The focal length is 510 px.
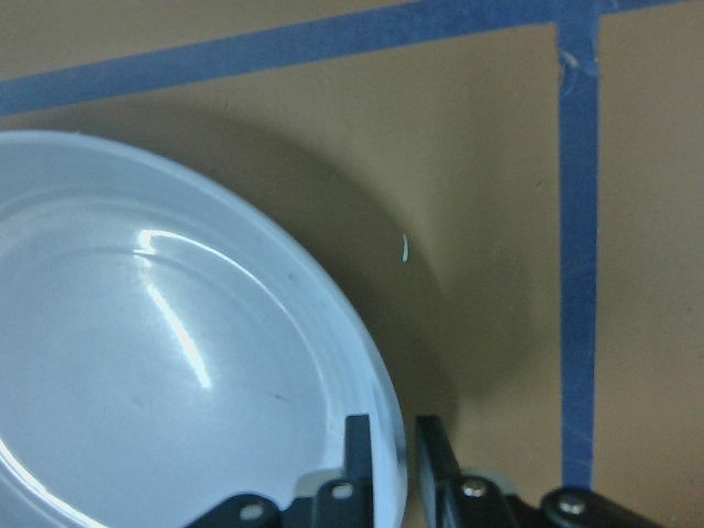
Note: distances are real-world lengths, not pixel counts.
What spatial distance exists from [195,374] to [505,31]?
14.4 centimetres

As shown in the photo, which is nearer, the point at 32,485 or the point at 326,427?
the point at 326,427

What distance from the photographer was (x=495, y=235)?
148 millimetres

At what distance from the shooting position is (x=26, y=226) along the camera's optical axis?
0.543 ft

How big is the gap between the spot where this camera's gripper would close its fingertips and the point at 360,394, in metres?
0.019

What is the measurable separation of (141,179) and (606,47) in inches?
5.18

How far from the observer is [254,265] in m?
0.159

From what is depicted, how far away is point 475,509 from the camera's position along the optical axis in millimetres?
106

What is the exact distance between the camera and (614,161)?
0.447 ft

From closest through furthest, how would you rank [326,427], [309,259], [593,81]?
[593,81], [309,259], [326,427]

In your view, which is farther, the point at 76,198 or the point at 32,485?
the point at 32,485

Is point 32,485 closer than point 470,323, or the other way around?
point 470,323

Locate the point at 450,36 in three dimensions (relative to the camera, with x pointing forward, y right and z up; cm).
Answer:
(13.2, 2.5, 5.9)

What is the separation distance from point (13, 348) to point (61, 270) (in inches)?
1.64

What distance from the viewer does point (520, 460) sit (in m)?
0.173

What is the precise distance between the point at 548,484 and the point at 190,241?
5.69 inches

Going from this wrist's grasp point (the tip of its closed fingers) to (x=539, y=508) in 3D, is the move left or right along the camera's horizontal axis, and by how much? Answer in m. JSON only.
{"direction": "right", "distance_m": 0.028}

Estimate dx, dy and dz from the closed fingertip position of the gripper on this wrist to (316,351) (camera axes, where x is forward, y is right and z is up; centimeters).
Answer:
(0.6, -2.4, 2.9)

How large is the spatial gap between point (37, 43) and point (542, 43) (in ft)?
0.467

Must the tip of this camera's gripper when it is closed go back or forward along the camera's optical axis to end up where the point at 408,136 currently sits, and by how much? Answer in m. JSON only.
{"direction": "back", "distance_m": 0.018}

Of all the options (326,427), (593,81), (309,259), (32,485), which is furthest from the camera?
(32,485)

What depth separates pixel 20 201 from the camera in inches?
6.35

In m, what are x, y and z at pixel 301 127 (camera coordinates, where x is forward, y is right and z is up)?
(0.145, -0.015, 0.039)

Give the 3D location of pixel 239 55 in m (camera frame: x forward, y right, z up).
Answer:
(0.142, -0.032, 0.058)

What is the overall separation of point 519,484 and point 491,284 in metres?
0.076

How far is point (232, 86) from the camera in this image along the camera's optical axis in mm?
144

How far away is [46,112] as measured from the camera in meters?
0.157
